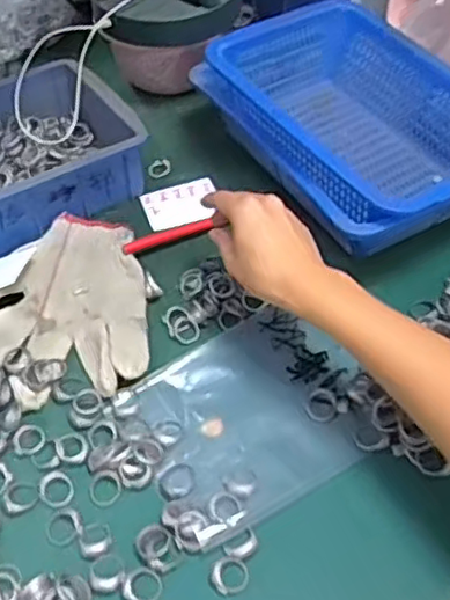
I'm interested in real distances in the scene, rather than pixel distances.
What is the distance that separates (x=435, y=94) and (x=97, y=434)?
453mm

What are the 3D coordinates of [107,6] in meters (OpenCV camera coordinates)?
(-0.126, -0.312, 0.760)

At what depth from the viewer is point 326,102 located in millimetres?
738

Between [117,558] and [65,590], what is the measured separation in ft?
0.115

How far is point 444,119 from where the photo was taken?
0.701 meters

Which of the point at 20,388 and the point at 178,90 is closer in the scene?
the point at 20,388

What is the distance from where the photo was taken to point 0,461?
20.66 inches

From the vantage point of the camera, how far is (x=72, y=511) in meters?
0.498

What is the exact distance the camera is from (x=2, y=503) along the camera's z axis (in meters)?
0.504

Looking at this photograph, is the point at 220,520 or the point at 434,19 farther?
the point at 434,19

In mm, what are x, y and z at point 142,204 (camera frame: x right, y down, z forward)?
(-80, -93, 710)

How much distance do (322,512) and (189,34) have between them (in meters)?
0.506

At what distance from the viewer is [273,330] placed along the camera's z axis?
0.597 meters

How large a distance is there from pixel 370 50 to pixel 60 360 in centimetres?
44.2

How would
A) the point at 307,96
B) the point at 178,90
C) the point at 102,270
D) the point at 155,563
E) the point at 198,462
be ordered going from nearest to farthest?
the point at 155,563 < the point at 198,462 < the point at 102,270 < the point at 307,96 < the point at 178,90

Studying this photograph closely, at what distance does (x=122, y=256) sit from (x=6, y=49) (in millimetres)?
440

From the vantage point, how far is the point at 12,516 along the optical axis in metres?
0.498

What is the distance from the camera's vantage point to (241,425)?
21.37 inches

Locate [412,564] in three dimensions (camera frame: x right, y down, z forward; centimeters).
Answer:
(11.8, 16.5, 47.3)

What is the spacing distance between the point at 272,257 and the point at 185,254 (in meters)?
0.188

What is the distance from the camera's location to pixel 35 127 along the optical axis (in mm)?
775

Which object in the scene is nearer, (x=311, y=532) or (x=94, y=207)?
(x=311, y=532)

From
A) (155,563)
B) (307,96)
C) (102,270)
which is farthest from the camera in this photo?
(307,96)
